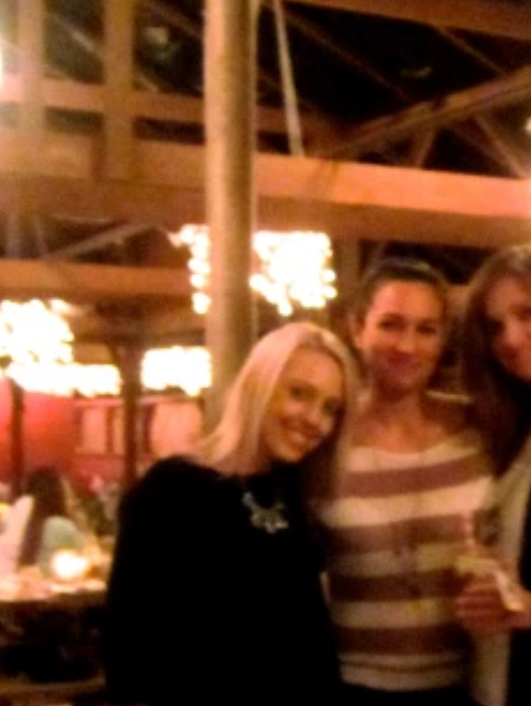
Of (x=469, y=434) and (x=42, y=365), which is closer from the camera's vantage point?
(x=469, y=434)

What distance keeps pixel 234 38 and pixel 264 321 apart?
644 centimetres

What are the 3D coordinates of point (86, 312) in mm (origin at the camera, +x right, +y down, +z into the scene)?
(-1724, -369, 13896)

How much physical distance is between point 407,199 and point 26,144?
1.99m

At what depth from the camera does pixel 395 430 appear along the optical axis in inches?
98.7

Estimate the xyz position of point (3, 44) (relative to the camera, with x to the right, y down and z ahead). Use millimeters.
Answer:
(-1799, -2110, 10226)

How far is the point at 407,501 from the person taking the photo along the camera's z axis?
241 centimetres

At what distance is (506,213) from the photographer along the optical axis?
762 cm

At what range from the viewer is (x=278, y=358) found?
2407mm

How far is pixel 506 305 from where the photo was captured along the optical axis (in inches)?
95.5

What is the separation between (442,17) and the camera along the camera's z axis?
7.78 m

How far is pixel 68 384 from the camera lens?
40.5 ft

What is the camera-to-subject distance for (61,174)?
641cm

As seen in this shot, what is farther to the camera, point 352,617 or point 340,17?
point 340,17

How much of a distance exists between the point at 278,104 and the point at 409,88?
3.82 feet

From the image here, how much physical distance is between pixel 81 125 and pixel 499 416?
363 inches

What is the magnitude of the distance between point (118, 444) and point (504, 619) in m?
16.6

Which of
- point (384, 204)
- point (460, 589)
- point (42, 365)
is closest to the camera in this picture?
point (460, 589)

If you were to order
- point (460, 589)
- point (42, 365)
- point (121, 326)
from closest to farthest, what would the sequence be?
point (460, 589) → point (42, 365) → point (121, 326)

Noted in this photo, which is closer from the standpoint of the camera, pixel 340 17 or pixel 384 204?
pixel 384 204

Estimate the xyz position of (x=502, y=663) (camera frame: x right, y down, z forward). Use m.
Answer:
(0.40, 0.53, 2.30)

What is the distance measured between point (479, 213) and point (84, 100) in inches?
113

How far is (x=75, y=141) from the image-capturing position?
258 inches
